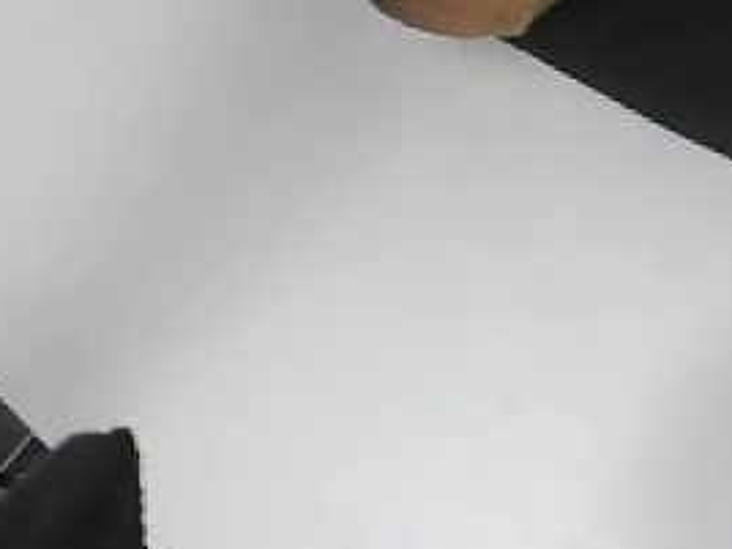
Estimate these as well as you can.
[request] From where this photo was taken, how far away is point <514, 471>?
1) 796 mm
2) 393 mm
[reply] 2
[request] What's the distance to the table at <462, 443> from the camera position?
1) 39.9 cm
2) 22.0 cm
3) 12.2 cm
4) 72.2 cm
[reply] 1
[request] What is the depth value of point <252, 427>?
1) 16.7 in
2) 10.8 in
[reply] 1
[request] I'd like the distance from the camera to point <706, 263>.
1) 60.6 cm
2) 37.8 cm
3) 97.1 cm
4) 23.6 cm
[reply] 2
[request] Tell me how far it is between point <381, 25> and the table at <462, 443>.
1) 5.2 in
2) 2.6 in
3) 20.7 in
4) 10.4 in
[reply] 1
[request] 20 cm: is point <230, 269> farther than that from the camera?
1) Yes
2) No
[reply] 1
